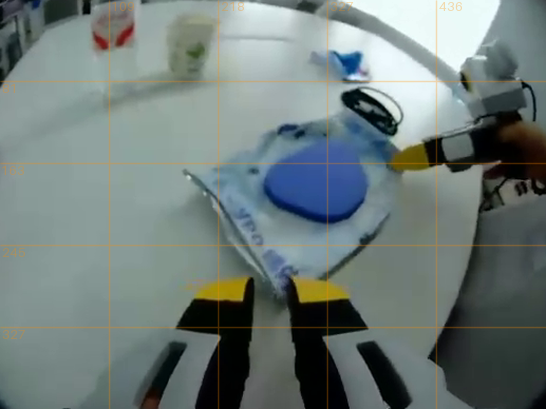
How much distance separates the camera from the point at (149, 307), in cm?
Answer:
10.7cm.
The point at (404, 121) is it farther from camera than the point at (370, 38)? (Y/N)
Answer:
N.
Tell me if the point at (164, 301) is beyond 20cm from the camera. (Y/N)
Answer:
N.
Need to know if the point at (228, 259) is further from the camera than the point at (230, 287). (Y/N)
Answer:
Y.
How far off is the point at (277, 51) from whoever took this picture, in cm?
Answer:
36.8cm.
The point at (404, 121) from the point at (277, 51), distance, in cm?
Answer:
28.3cm.
